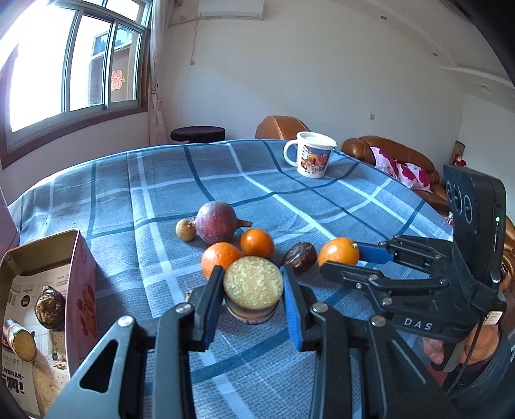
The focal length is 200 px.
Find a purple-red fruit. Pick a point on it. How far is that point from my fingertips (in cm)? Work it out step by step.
Where the fingertips would meet: pixel (251, 272), depth ≈ 13.1 cm
Purple-red fruit: pixel (217, 221), depth ≈ 20.3 cm
Ahead = object depth − fingertip depth = 20.3 − 13.1 = 7.2 cm
Right of the fingertips ≈ -3.6 cm
Down from the fingertips ≈ -3.4 cm
Total distance = √(ahead² + right² + down²) = √(7.2² + (-3.6)² + (-3.4)²) = 8.7 cm
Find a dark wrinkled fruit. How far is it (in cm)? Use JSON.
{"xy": [301, 256], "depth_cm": 18.7}
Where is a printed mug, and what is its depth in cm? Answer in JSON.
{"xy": [313, 147], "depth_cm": 40.6}
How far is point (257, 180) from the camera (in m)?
0.406
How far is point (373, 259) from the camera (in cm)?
16.3
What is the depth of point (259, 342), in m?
0.137
